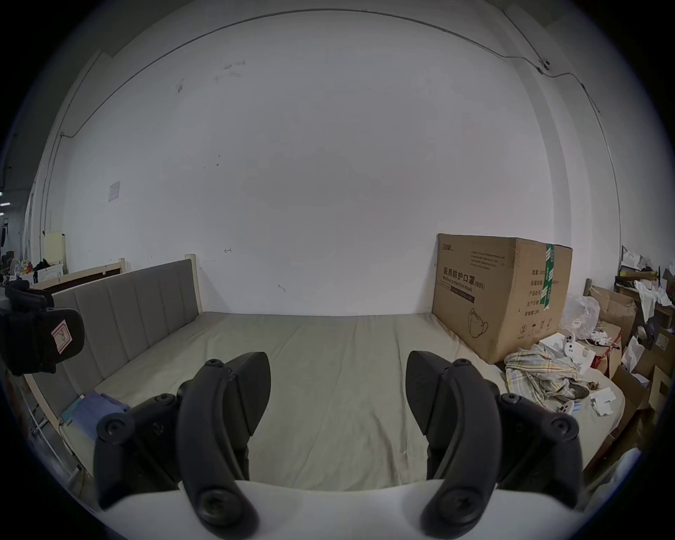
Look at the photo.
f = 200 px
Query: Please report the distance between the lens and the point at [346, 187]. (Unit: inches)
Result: about 40.6 inches
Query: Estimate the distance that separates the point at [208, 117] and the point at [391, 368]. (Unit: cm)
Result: about 177.0 centimeters
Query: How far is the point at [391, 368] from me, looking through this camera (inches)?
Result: about 25.0 inches
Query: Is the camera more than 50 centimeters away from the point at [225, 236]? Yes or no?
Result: yes
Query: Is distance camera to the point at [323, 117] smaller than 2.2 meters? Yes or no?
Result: yes
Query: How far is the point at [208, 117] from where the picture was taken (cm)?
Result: about 90.2 centimeters
